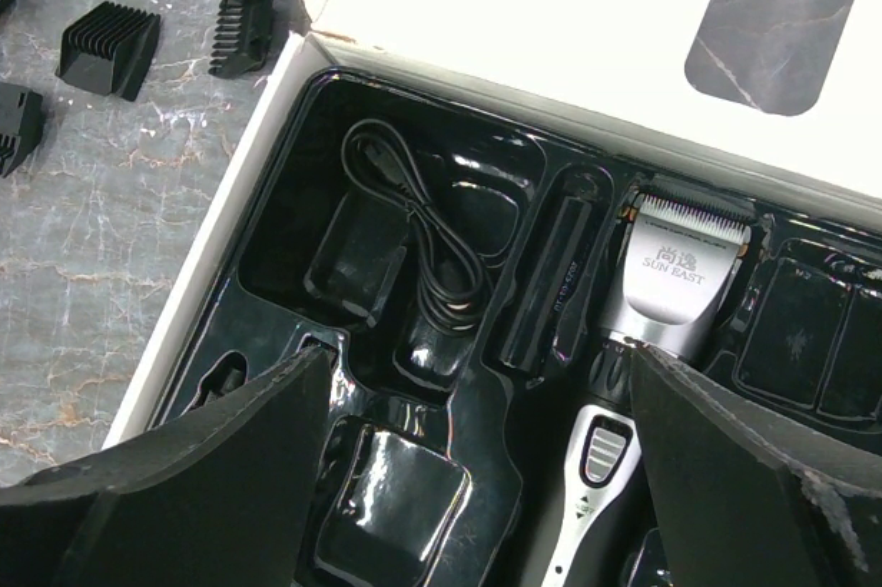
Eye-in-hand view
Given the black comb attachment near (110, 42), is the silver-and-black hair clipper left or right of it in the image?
right
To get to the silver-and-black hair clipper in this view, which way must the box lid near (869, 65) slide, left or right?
left
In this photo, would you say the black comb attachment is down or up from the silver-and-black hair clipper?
up
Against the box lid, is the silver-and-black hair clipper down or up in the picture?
down
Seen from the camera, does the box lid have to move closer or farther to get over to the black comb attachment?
farther
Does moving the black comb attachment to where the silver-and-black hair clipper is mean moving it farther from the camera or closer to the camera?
closer
